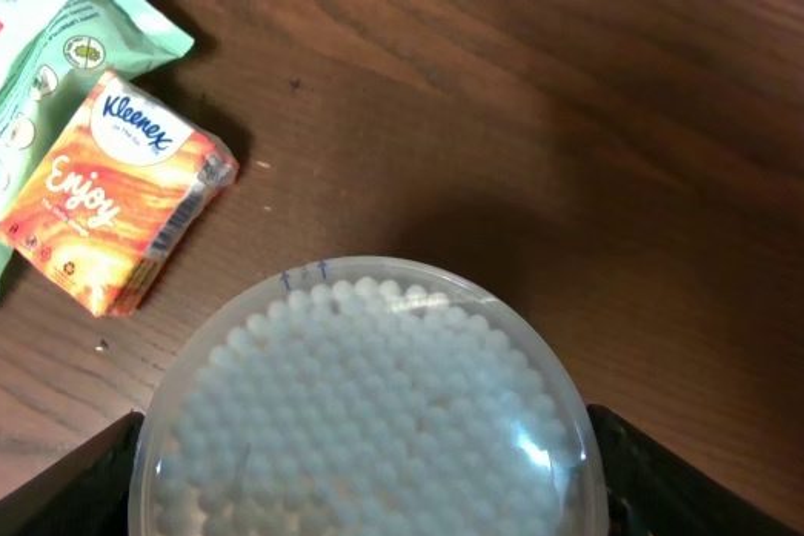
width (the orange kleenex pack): 7.2 cm
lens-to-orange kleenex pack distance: 17.1 cm
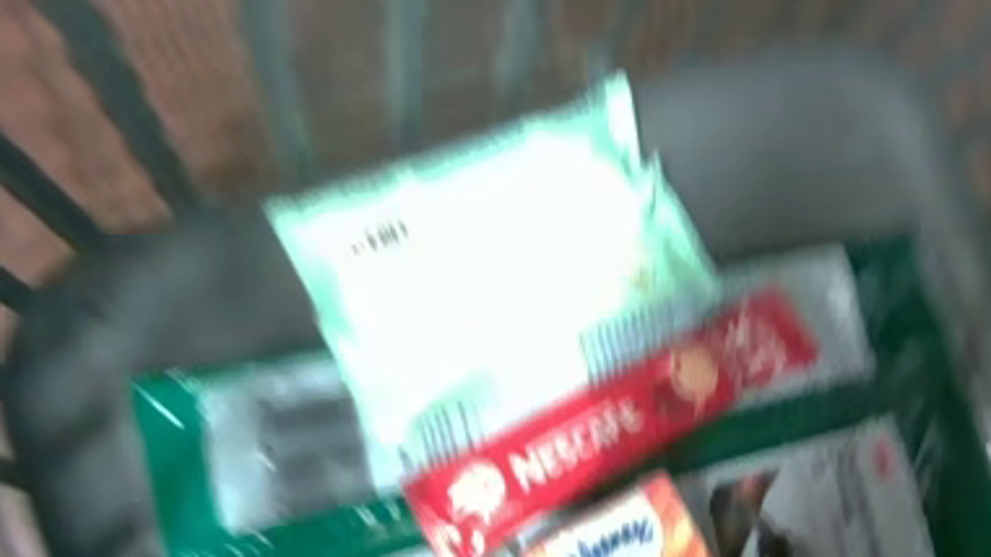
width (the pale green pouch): 9.3 cm
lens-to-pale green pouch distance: 28.2 cm
